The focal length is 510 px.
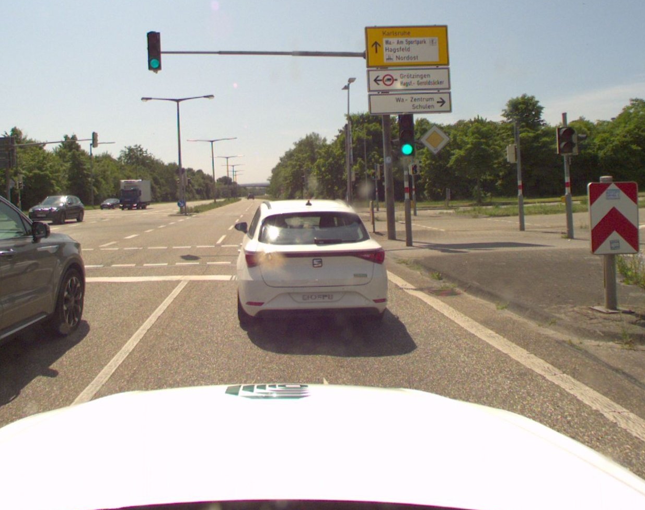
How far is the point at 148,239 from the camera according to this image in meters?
17.4

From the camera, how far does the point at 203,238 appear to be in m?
17.3

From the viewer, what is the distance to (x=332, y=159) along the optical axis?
62369 mm

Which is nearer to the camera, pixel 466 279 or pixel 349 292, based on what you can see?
pixel 349 292

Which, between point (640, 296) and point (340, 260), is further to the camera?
point (640, 296)

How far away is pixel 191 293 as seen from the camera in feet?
25.4

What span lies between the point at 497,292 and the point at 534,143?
51322 mm

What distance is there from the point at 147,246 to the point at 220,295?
325 inches

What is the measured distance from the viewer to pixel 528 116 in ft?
181

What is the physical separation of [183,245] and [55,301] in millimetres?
10203

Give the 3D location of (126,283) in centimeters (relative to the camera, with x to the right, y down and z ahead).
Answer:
(-352, 50, 874)

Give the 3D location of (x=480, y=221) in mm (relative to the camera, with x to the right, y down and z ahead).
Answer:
(6952, -1624, 24044)

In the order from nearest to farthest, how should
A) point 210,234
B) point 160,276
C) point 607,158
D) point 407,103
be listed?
point 160,276 → point 407,103 → point 210,234 → point 607,158

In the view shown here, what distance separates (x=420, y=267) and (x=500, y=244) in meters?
4.78

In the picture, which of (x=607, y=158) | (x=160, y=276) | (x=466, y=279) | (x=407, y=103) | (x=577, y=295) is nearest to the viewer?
(x=577, y=295)

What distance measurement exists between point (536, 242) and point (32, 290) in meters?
12.8

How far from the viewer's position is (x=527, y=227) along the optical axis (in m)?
19.7

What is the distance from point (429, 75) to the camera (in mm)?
15517

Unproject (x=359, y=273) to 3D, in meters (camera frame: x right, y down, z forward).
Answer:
(0.34, 0.17, 5.26)

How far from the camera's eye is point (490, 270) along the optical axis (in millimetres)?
9030

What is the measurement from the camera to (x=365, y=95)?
1524 centimetres

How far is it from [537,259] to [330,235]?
621 centimetres

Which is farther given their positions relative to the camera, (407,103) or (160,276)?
(407,103)
